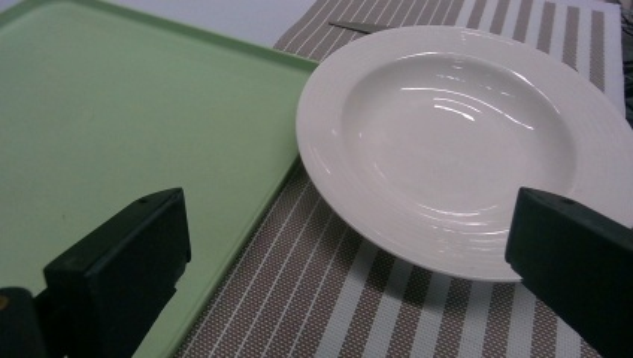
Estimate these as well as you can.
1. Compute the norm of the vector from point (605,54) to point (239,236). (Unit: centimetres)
Around 36.5 cm
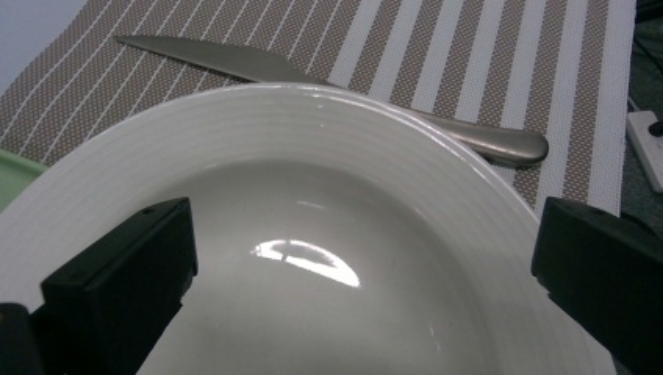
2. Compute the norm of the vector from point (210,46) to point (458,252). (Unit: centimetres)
Around 16.4 cm
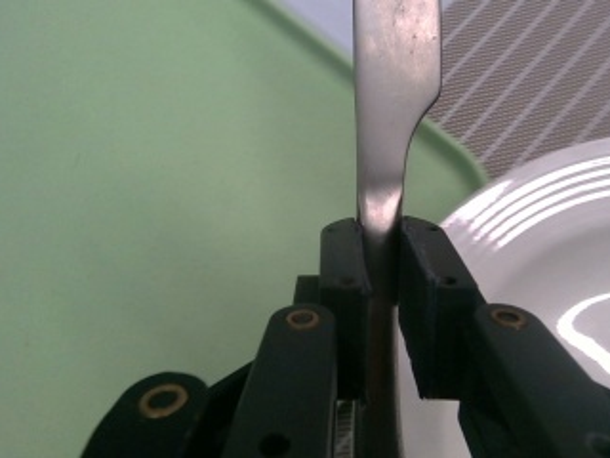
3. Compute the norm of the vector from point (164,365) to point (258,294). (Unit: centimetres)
Around 5.3 cm
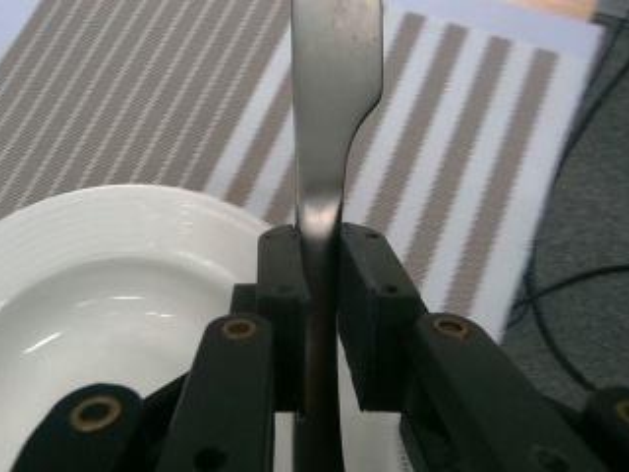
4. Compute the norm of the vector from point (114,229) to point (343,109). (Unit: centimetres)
Around 12.1 cm
